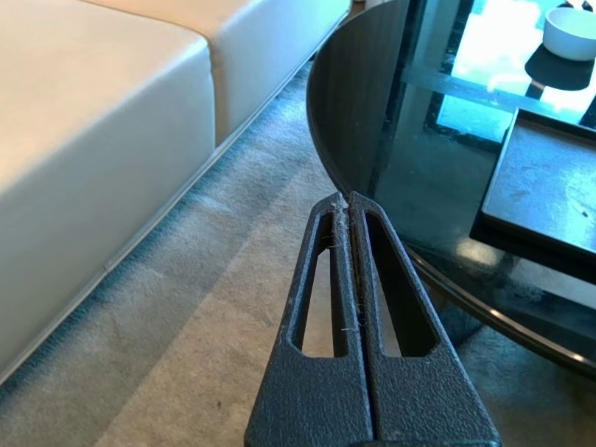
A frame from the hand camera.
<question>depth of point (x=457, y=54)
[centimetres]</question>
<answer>82.4 centimetres</answer>
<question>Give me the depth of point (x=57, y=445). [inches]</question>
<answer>30.1 inches</answer>
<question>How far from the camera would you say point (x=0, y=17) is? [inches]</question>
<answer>34.1 inches</answer>
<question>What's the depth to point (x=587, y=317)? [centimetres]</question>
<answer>46.2 centimetres</answer>
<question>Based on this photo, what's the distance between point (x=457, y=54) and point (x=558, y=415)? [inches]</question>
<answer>25.4 inches</answer>
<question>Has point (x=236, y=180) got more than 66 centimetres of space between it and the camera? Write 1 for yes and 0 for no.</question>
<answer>1</answer>
